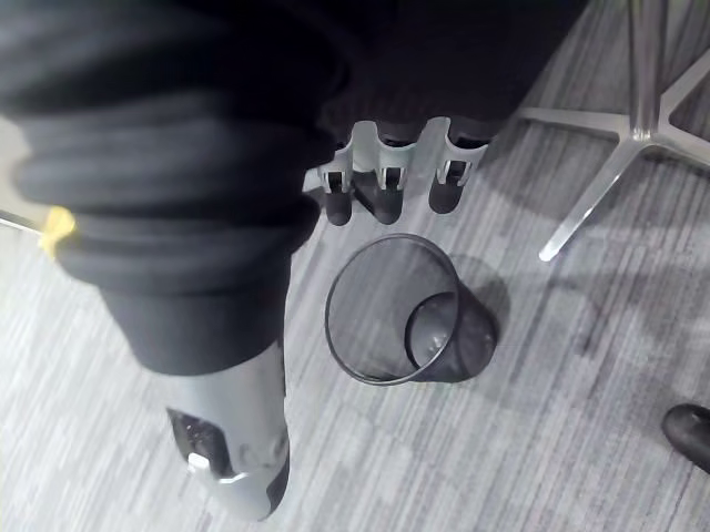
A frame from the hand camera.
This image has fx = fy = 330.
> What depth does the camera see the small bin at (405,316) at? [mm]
approximately 652 millimetres
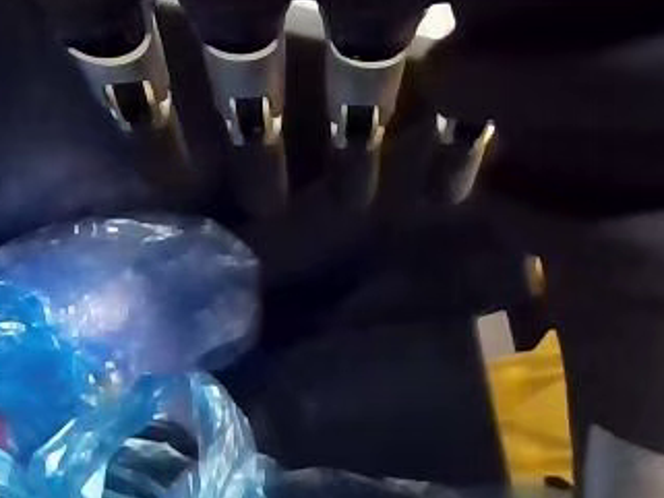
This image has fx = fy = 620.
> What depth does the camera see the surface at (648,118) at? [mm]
approximately 63 millimetres
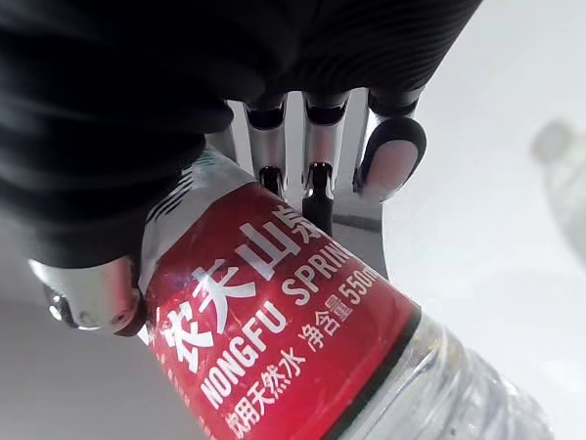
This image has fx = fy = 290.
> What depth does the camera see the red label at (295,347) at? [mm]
approximately 75 millimetres
